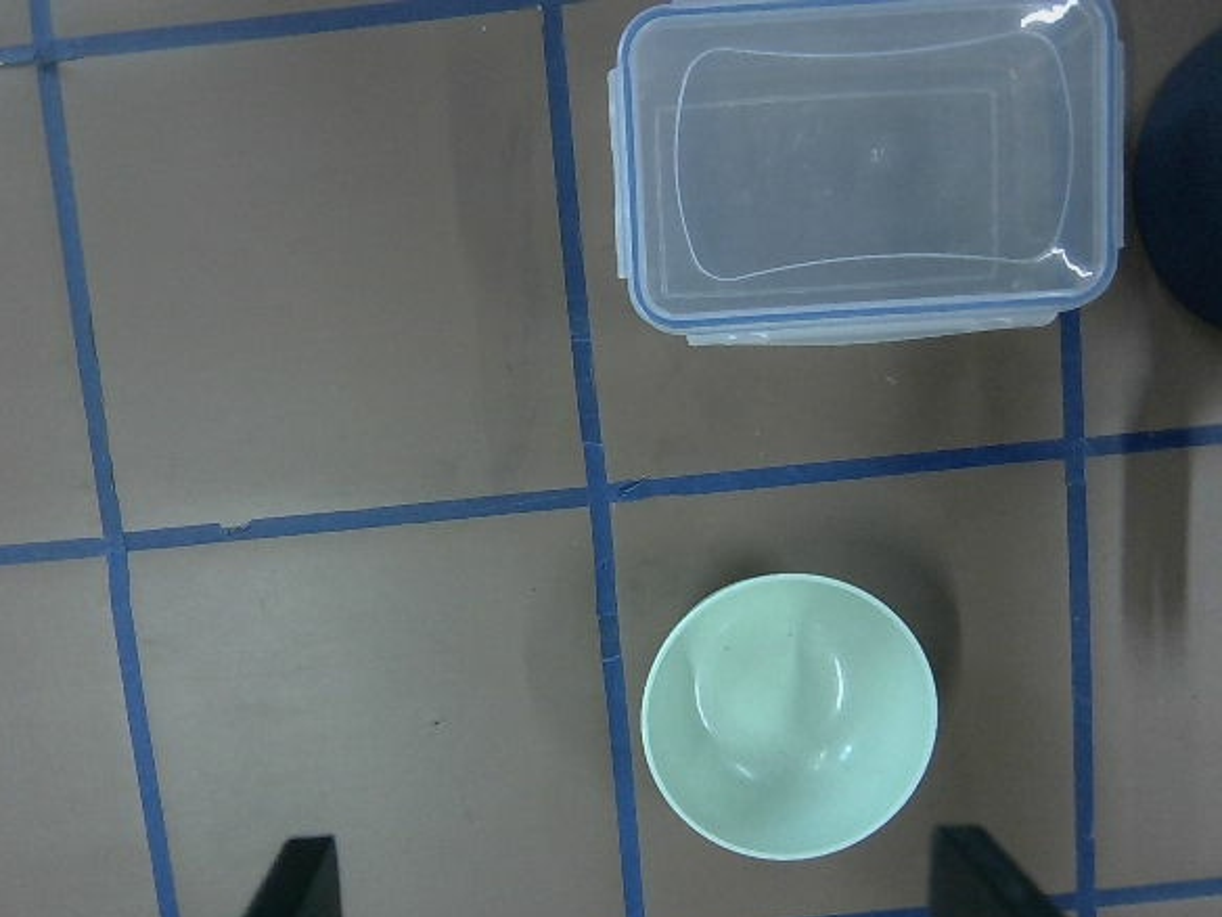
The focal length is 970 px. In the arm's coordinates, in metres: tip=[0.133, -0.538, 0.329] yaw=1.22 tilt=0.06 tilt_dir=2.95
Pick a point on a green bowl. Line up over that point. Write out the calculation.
Green bowl: at (791, 700)
Spot straight below the gripper: (589, 580)
Gap right in the image ≈ 0.103 m
Gap up in the image ≈ -0.063 m
Image right, in the arm's axes = (cos(yaw), sin(yaw)) = (cos(1.22), sin(1.22)) = (0.344, 0.939)
Image up, in the arm's axes = (-sin(yaw), cos(yaw)) = (-0.939, 0.344)
Move = gap right × image right + gap up × image up = 0.103 × (0.344, 0.939) + (-0.063) × (-0.939, 0.344) = (0.095, 0.075) m
Goal = tip + move = (0.133, -0.538) + (0.095, 0.075) = (0.228, -0.463) m
Distance to move = √(0.095² + 0.075²) = 0.121 m
Lined up before the move (within 0.02 m)? 0.121 ≥ 0.02, so no
